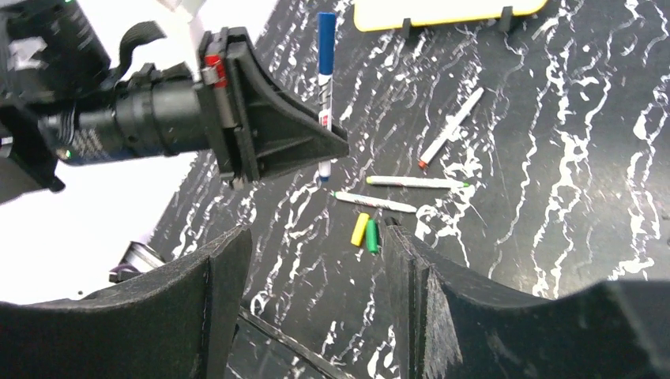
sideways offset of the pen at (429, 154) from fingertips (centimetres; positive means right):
+13.2
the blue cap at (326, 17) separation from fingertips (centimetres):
14.9
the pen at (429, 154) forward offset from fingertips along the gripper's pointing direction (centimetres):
23.2
